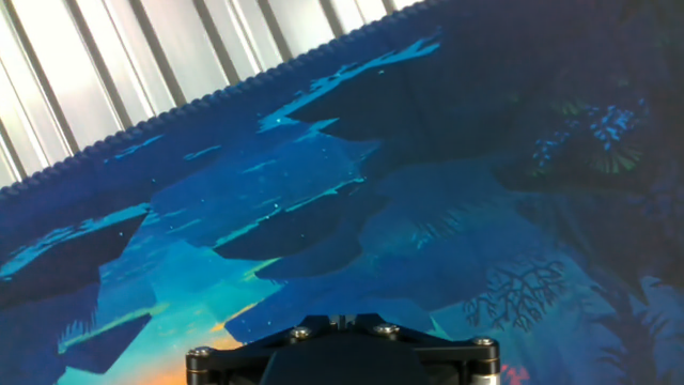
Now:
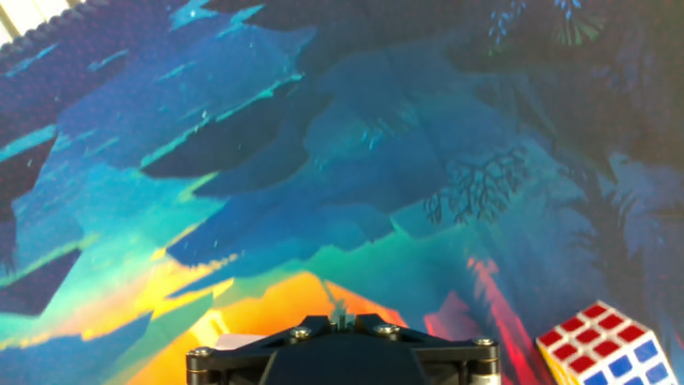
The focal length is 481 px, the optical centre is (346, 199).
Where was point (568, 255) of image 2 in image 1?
[598, 368]
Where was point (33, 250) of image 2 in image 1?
[109, 311]
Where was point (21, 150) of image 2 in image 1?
[116, 222]
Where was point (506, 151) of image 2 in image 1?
[543, 264]
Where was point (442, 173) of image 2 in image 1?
[483, 278]
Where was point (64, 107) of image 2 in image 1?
[158, 189]
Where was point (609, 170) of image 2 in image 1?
[641, 291]
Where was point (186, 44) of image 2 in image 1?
[269, 145]
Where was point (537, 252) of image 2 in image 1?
[568, 363]
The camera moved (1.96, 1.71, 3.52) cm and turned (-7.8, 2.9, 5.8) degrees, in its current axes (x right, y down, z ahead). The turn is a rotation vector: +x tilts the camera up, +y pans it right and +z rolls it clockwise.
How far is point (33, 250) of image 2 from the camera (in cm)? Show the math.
Same point in image 1: (109, 311)
Lens distortion: small
Corrected for the turn = (109, 311) rotated by (7.8, -2.9, -5.8) degrees = (94, 270)
Shift in x = 94 - 33 = 61 px
Pixels from centre = 94 - 346 = -252 px
Depth = (focal length * move right - pixels from centre * move ahead) / shift = (481 * 1.96 - (-252) * 3.52) / 61 = (942.76 - (-887.04)) / 61 = 1829.8 / 61 = 30.0 cm
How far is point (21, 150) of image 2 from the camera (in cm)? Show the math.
Same point in image 1: (116, 222)
Lens distortion: small
Corrected for the turn = (116, 222) rotated by (7.8, -2.9, -5.8) degrees = (86, 181)
Shift in x = 86 - 21 = 65 px
Pixels from centre = 86 - 346 = -260 px
Depth = (focal length * move right - pixels from centre * move ahead) / shift = (481 * 1.96 - (-260) * 3.52) / 65 = (942.76 - (-915.2)) / 65 = 1857.96 / 65 = 28.6 cm
